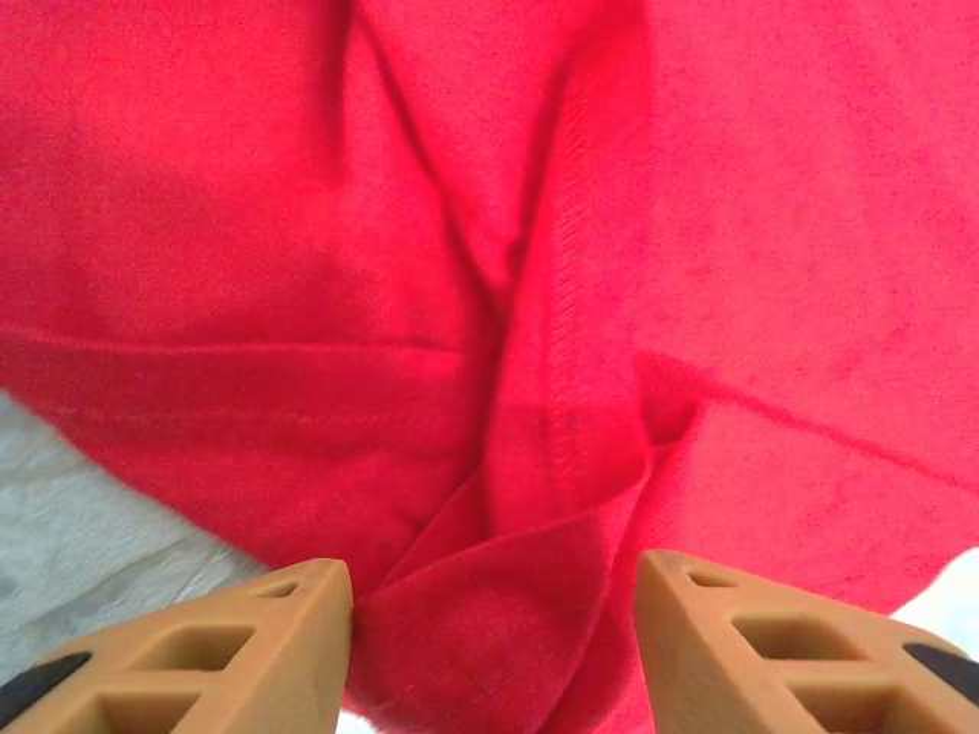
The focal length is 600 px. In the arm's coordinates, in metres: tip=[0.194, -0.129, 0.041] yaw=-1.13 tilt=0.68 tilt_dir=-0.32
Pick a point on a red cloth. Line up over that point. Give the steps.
Red cloth: at (484, 298)
Where the gripper would land: (452, 558)
Offset right in the picture ≈ 0.011 m
Offset up in the picture ≈ 0.048 m
Picture right, in the arm's axes = (cos(yaw), sin(yaw)) = (cos(-1.13), sin(-1.13)) = (0.427, -0.904)
Picture up, in the arm's axes = (-sin(yaw), cos(yaw)) = (0.904, 0.427)
Move = offset right × picture right + offset up × picture up = 0.011 × (0.427, -0.904) + 0.048 × (0.904, 0.427) = (0.048, 0.011) m
Target = tip + move = (0.194, -0.129) + (0.048, 0.011) = (0.242, -0.118) m
Length of the move = √(0.048² + 0.011²) = 0.049 m
Already lined up (within 0.02 m)? 0.049 ≥ 0.02, so no
